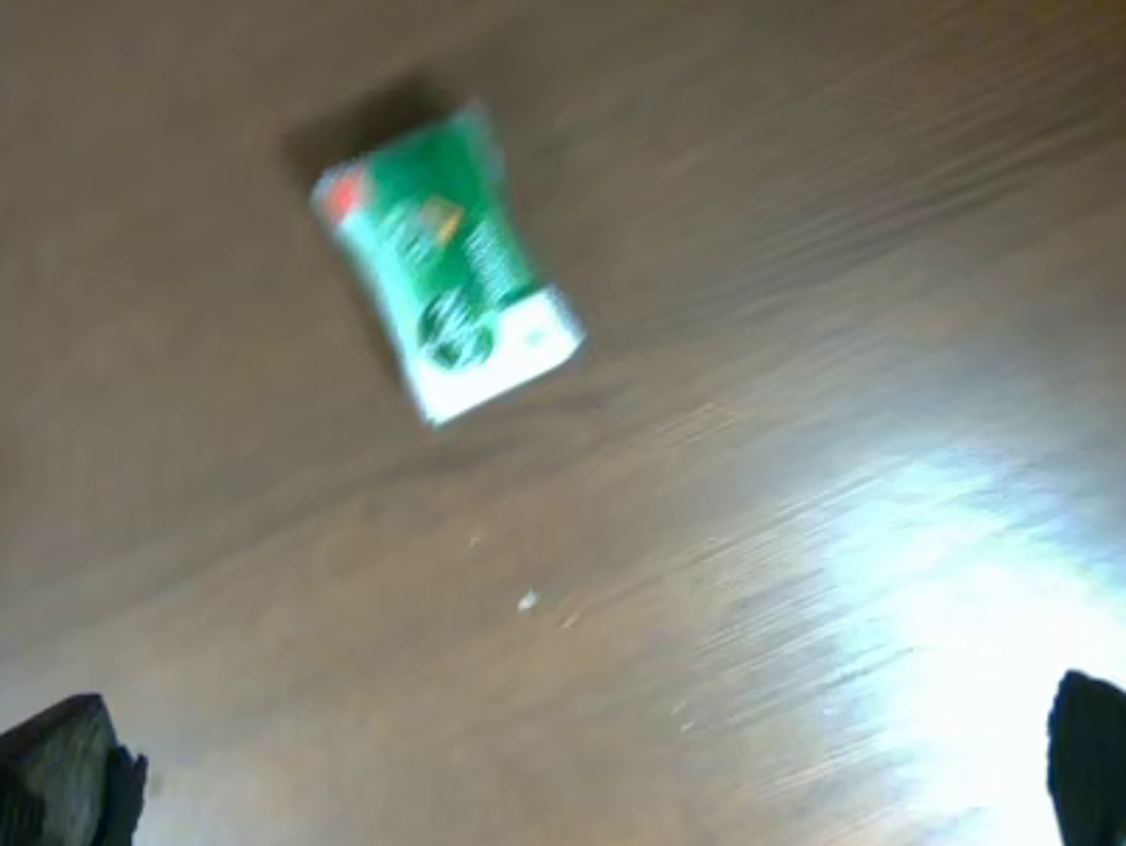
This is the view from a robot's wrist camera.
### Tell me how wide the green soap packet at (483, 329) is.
52 mm, roughly.

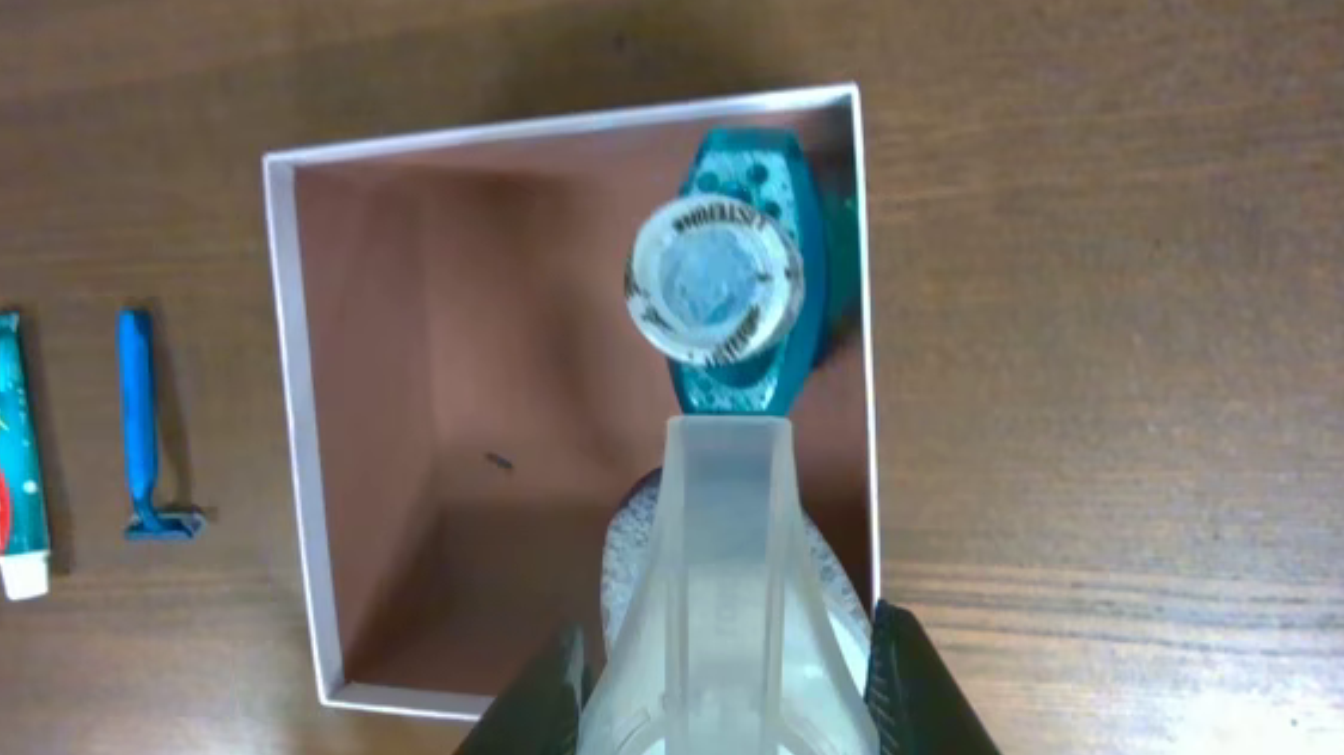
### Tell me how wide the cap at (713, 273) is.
33 mm, roughly.

